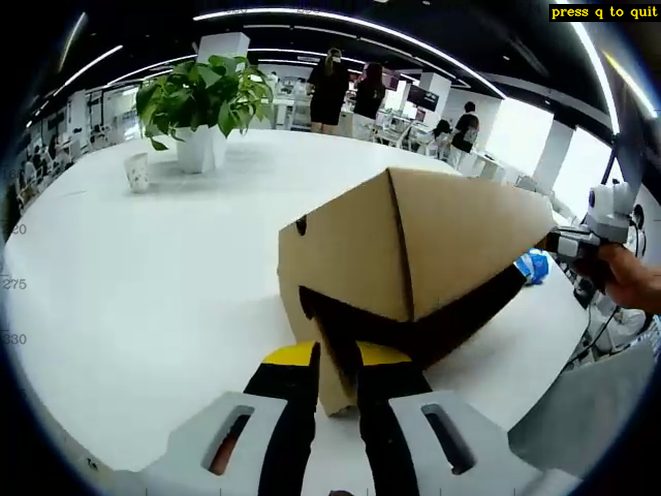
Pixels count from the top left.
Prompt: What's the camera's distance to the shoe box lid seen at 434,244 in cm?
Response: 6.9 cm from the camera.

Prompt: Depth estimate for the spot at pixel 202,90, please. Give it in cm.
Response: The depth is 28.9 cm.

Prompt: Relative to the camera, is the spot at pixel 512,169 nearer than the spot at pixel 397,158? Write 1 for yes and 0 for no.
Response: 0

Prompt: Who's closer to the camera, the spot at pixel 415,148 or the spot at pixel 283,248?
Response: The closer one is the spot at pixel 283,248.

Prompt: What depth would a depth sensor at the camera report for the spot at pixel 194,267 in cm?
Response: The spot at pixel 194,267 sits about 24.6 cm away.

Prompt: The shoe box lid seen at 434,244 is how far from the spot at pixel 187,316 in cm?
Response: ~24.9 cm

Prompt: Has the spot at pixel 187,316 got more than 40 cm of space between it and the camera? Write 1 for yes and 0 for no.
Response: 0

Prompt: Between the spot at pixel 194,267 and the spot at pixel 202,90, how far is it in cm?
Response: The distance is about 35.2 cm.

